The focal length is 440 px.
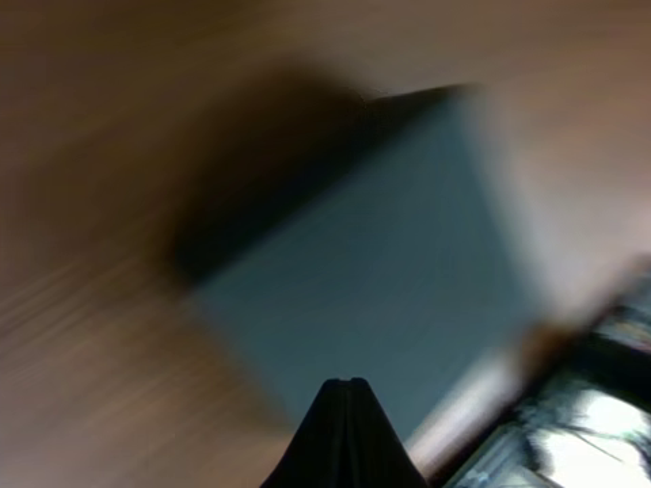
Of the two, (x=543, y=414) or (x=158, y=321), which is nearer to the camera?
(x=158, y=321)

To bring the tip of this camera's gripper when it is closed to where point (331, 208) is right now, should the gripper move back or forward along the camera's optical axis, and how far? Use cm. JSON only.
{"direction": "forward", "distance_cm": 13.8}

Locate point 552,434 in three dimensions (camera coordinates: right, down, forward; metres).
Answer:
(0.267, 0.224, 0.497)

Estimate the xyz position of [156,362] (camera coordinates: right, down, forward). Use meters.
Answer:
(-0.107, 0.075, 0.285)

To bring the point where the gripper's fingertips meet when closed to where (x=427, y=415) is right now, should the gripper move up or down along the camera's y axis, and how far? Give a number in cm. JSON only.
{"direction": "down", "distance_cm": 8.2}

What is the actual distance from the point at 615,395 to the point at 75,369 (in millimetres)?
526

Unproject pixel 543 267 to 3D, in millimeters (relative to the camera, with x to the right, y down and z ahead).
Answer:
(239, 26, 468)

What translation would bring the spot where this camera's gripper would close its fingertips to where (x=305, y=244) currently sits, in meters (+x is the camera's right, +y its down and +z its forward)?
(-0.014, -0.034, 0.134)

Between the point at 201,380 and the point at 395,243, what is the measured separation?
0.161m

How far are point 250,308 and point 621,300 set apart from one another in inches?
21.41

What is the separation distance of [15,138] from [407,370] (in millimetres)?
254

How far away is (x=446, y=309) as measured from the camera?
0.940ft

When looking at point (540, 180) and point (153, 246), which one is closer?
point (153, 246)

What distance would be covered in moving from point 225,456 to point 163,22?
0.943ft

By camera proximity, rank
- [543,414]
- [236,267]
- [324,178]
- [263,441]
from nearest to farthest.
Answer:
[236,267], [324,178], [263,441], [543,414]

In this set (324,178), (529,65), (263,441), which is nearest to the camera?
(324,178)

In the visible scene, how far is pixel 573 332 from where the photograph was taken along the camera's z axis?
0.521 m

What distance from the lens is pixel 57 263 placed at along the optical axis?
0.250 metres

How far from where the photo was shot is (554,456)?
19.61 inches

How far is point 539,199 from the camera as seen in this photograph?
0.447 m

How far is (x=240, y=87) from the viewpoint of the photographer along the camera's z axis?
283 millimetres

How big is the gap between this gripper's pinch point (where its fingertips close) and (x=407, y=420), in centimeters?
21.2

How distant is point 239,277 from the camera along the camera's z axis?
215mm

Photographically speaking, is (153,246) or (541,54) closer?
(153,246)

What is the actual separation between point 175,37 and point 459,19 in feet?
0.758

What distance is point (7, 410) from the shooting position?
25.0 centimetres

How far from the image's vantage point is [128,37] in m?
0.250
